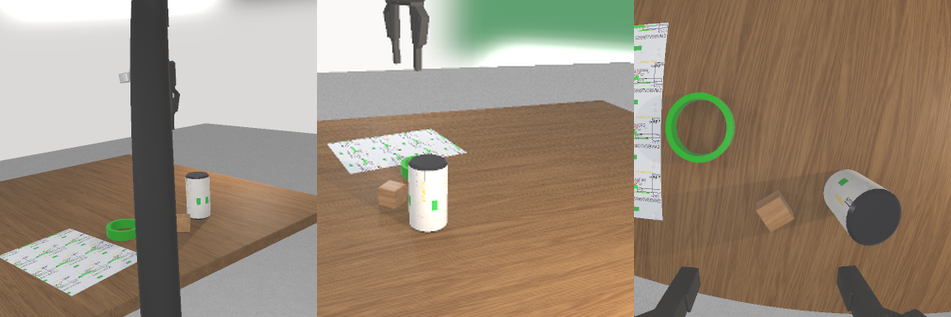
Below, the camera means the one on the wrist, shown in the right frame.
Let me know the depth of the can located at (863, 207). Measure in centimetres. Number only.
27.9

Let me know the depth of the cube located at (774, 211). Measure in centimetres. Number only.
35.8

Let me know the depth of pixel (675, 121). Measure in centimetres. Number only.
35.3

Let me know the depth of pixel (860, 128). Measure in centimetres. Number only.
39.3

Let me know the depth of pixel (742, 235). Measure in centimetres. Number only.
39.7

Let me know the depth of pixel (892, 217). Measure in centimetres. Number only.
28.5

